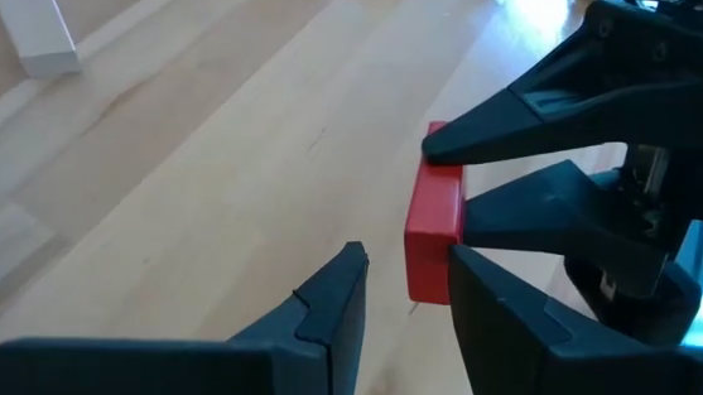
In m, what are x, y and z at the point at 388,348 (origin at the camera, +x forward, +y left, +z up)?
(0.355, -0.032, -0.132)

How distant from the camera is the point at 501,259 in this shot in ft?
1.445

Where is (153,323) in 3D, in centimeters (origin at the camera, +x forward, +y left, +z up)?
(27.7, 13.2, -8.4)

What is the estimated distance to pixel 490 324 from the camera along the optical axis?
7.6cm

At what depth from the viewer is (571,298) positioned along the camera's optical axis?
47.1cm

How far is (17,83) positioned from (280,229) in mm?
197

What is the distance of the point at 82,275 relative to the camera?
0.865ft

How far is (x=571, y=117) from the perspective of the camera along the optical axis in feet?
0.406

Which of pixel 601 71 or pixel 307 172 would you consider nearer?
pixel 601 71

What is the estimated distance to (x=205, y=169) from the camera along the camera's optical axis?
31.1cm

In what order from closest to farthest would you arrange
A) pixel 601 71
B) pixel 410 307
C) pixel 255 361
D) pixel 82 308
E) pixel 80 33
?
1. pixel 255 361
2. pixel 601 71
3. pixel 82 308
4. pixel 80 33
5. pixel 410 307

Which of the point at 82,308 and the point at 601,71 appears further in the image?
the point at 82,308

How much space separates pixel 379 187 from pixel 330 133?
68mm

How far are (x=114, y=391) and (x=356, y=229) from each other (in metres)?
0.327

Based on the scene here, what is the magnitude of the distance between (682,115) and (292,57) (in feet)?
1.014

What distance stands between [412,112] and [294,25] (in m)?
0.141

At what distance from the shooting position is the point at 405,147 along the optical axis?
1.330 ft

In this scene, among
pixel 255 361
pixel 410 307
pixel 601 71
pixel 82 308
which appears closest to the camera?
pixel 255 361

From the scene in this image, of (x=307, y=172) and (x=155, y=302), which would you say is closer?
(x=155, y=302)

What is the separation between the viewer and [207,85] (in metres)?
0.325

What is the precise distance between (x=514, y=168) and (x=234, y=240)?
331 mm

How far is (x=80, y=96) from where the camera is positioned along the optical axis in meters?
0.282

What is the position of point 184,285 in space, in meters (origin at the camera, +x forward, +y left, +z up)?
(0.290, 0.116, -0.062)
